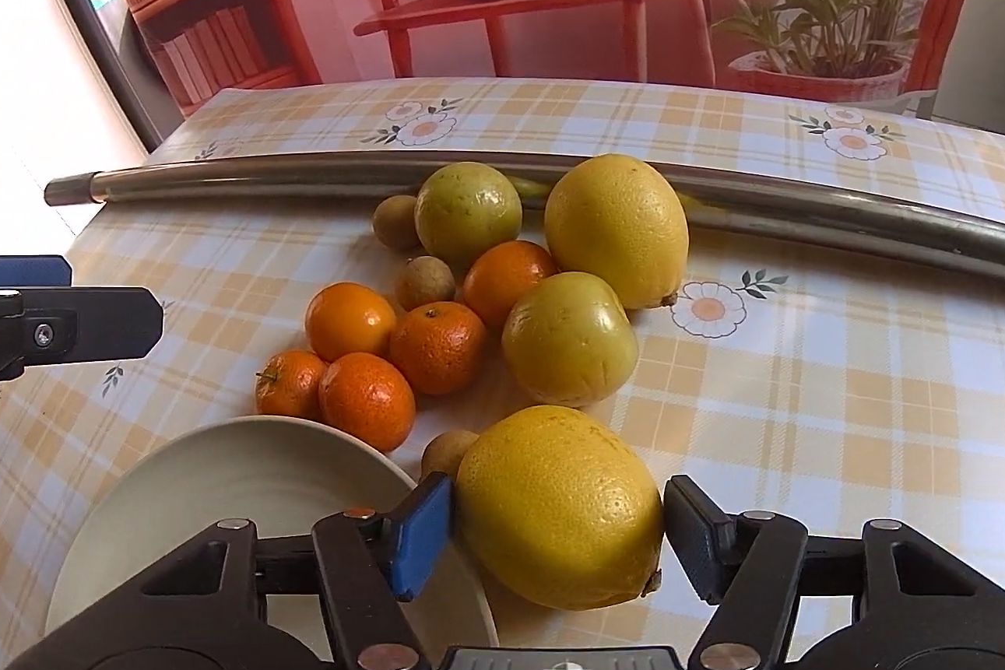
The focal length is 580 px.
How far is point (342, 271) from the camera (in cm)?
27.8
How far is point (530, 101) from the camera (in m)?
0.36
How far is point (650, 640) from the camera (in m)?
0.16
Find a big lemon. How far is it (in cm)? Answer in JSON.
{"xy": [560, 507], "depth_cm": 11.8}
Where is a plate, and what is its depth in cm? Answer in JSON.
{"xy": [261, 494], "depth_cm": 19.2}
